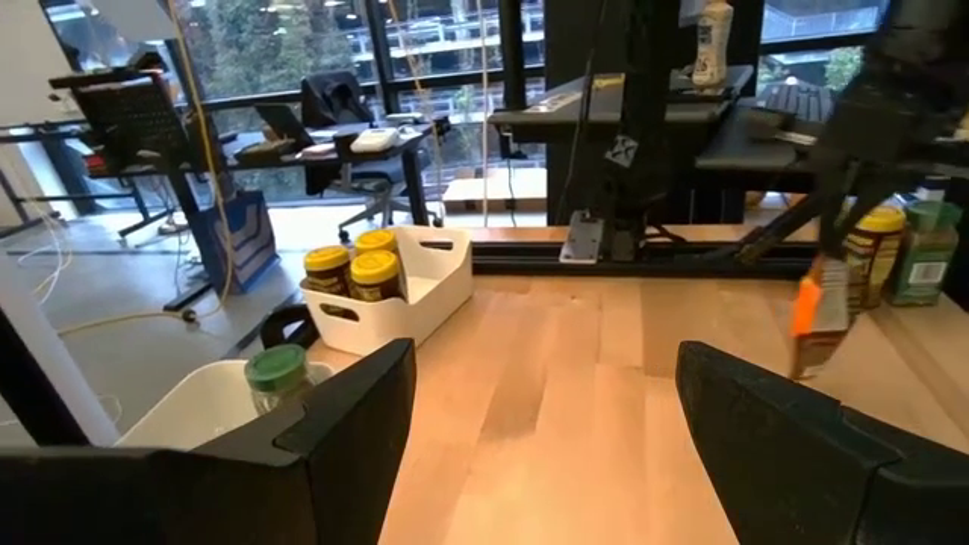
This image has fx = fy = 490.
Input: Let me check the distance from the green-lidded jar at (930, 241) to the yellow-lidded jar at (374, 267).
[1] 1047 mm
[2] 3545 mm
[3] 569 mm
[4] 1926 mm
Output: [3] 569 mm
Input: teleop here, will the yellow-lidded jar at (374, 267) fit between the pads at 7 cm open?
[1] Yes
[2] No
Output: [1] Yes
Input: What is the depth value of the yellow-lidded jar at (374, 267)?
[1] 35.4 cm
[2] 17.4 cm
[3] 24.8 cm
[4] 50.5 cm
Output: [4] 50.5 cm
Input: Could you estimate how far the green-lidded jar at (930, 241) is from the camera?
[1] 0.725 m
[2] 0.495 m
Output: [2] 0.495 m
